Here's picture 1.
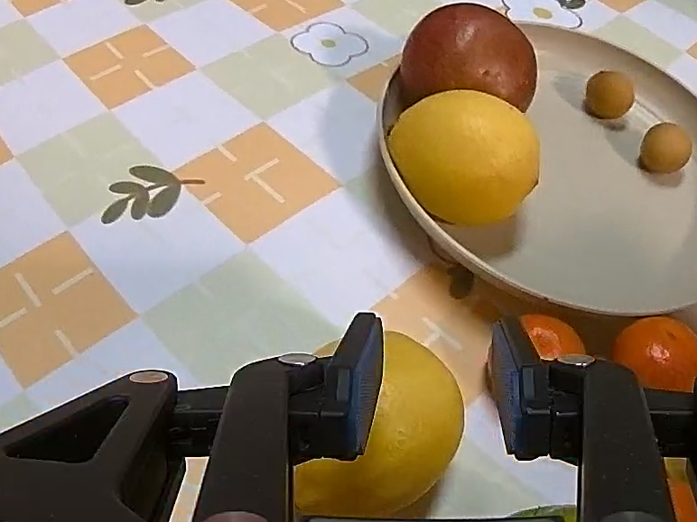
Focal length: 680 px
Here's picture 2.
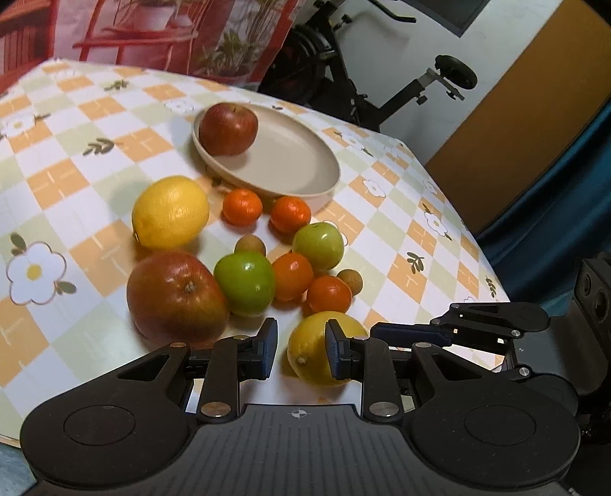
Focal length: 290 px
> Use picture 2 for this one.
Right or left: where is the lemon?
left
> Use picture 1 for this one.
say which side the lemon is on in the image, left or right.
right
